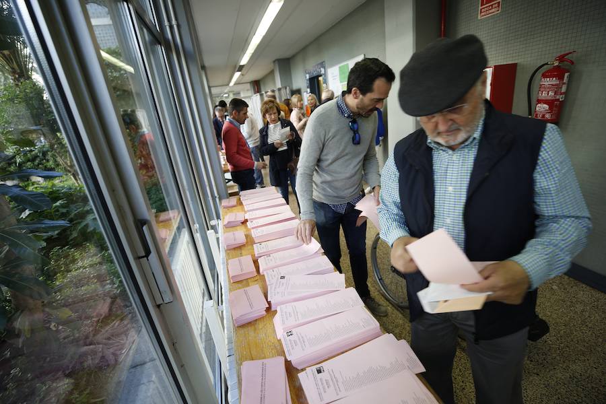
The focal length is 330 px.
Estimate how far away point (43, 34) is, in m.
0.757
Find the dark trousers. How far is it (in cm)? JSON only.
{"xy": [351, 240], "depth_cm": 209.9}
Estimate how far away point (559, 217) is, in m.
1.013
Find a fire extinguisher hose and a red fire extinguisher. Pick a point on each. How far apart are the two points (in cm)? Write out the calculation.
Fire extinguisher hose: at (530, 85), depth ≈ 255.4 cm
Red fire extinguisher: at (551, 89), depth ≈ 227.3 cm
Gap in the image plane ≈ 13.4 cm
Depth gap = 255.4 - 227.3 = 28.1 cm
Straight-line distance = √(gap in the image plane² + depth gap²) = √(13.4² + 28.1²) = 31.1 cm
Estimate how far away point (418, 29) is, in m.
3.373
